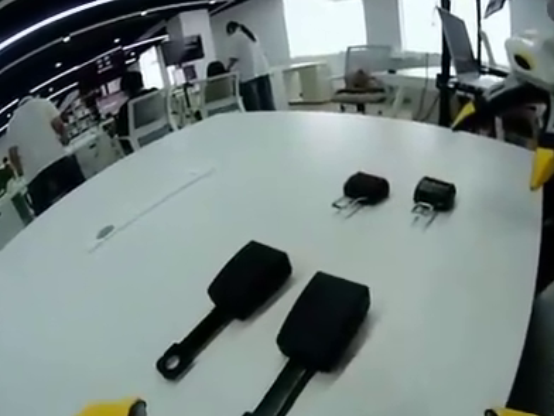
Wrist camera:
Q: Of the two, the surface at (259, 14) and the surface at (419, 295), which one is farther back?
A: surface at (259, 14)
Q: In this image, which is closer: the surface at (392, 313) or the surface at (411, 360)?
A: surface at (411, 360)
Q: which is nearer, the surface at (380, 242) or the surface at (400, 327)
A: surface at (400, 327)
Q: is the surface at (537, 357) further away than 63 mm from cam
A: yes
Q: Compute the norm of the vector from the surface at (259, 14) to the surface at (537, 357). In mm, please. Roughly is fine. Digits only.
A: 5158
Q: Could you tell me how far apart the surface at (419, 295) and the surface at (400, 327) really are? In mm, please. Roughly is fine. Digits only.
A: 41
